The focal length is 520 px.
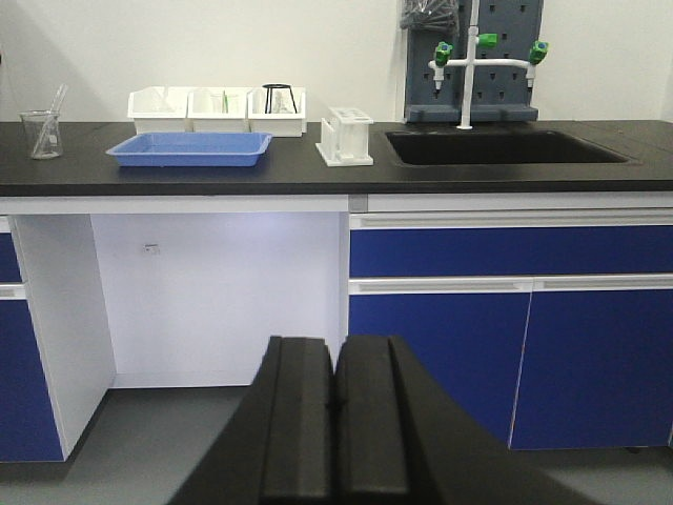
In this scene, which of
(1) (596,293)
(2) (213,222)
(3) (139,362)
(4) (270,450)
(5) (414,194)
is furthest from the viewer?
(3) (139,362)

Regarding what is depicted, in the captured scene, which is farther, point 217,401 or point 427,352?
point 217,401

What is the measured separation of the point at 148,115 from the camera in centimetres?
140.0

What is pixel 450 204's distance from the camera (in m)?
1.027

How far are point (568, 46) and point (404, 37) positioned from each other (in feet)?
1.687

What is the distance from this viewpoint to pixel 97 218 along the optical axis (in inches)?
55.15

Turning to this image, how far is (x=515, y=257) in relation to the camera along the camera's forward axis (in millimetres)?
1080

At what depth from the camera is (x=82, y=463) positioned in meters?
1.357

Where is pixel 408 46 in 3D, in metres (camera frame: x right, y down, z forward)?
(0.225, -0.589, 1.584)

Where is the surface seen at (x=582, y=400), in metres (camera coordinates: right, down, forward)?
(0.568, 0.366, 1.206)

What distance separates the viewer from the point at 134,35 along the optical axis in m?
1.595

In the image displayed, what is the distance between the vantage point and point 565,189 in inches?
39.69

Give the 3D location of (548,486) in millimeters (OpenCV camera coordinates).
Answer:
(27, 31, 67)

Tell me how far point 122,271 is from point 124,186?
54.8 cm

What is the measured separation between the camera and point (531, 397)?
120.1 centimetres

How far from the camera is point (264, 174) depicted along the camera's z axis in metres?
1.049

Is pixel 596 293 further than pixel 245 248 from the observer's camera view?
No

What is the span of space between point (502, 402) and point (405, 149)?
72.8 cm

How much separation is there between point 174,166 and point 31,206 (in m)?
0.273

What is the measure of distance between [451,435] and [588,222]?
1.100 m

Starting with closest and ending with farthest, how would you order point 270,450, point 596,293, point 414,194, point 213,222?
point 270,450
point 414,194
point 596,293
point 213,222

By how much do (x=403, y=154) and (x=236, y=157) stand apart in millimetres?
596

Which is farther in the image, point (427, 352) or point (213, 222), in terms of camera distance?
point (213, 222)
